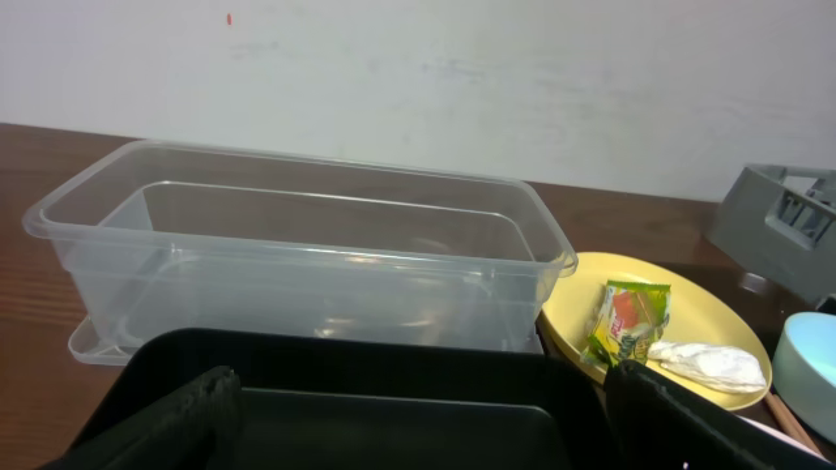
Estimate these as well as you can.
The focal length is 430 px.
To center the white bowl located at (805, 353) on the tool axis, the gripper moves 283 mm to the right and 142 mm down.
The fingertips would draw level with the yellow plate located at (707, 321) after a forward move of 234 mm.
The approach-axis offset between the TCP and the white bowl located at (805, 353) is 170 mm.
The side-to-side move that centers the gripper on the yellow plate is 256 mm to the right.
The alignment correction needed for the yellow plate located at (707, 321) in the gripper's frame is 256 mm to the right and 162 mm down.
